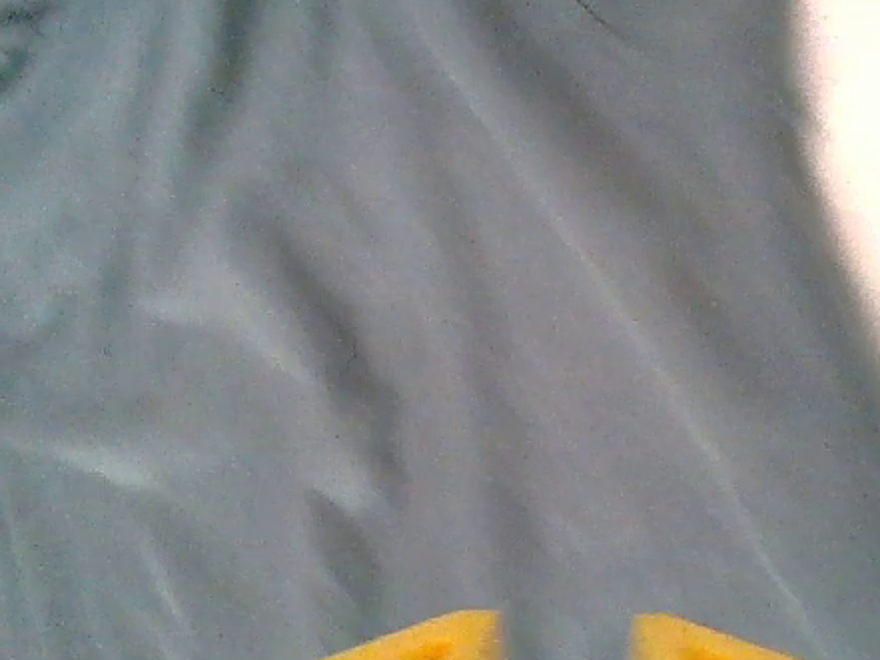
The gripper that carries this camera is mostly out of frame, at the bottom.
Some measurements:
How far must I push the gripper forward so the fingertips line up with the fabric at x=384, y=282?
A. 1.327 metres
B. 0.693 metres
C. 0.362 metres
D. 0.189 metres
D. 0.189 metres
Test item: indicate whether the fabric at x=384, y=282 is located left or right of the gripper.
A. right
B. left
B. left
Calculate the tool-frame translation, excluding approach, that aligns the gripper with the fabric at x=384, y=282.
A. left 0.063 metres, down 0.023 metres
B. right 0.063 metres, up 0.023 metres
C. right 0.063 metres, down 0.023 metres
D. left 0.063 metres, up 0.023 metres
A. left 0.063 metres, down 0.023 metres
